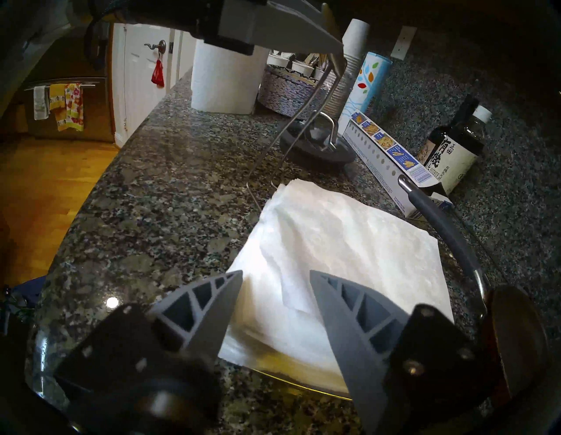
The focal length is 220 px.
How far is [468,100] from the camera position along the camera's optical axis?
12.97 inches

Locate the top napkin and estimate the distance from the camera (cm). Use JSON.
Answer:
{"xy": [334, 237], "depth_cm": 17.3}

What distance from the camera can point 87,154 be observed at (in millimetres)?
1516

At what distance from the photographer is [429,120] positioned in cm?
47.8

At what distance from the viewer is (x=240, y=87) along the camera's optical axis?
16.56 inches

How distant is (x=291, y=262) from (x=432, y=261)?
14.6cm

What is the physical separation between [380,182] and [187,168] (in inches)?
13.39

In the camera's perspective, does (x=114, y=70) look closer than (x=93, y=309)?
No

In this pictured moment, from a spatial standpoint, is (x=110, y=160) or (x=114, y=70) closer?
(x=114, y=70)

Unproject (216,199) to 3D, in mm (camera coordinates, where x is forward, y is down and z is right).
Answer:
(240, -18, -68)

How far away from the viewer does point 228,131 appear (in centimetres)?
38.1

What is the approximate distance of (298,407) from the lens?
0.390 ft

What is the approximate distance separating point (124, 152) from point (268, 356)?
290mm

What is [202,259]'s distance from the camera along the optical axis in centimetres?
18.0

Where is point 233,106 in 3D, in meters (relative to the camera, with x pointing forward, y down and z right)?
(0.441, -0.236, -0.092)

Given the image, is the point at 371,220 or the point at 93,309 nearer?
the point at 93,309

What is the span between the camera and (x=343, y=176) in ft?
1.243

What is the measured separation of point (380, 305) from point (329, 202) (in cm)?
14.0
